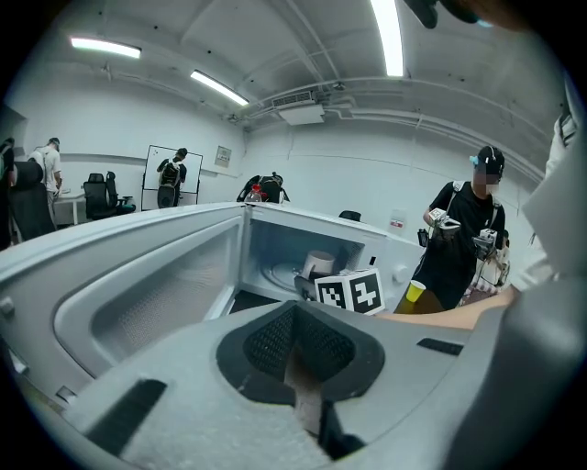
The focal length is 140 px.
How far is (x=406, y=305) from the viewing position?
439 millimetres

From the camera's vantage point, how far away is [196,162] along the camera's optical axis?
255.2 cm

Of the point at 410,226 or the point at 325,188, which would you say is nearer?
the point at 410,226

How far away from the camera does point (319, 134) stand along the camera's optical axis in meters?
2.666

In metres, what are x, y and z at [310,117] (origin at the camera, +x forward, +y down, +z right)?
(2.345, -2.376, 0.336)

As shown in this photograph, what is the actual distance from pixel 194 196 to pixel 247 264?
12.630 feet

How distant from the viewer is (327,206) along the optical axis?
107.15 inches

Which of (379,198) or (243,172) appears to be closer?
(379,198)

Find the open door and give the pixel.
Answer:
[138, 275]

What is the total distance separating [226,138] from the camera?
127.16 inches

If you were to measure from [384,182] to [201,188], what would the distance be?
4.264m

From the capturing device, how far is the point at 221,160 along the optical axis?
3.382 meters

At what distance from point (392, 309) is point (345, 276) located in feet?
0.842

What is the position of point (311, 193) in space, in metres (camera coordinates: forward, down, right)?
(2.883, -0.868, 0.370)

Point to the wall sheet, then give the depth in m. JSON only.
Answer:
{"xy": [223, 155], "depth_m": 3.375}

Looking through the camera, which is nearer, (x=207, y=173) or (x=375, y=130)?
(x=375, y=130)

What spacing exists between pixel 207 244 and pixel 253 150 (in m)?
4.404

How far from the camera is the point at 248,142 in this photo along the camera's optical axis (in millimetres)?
3753

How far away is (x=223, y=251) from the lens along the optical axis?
248mm
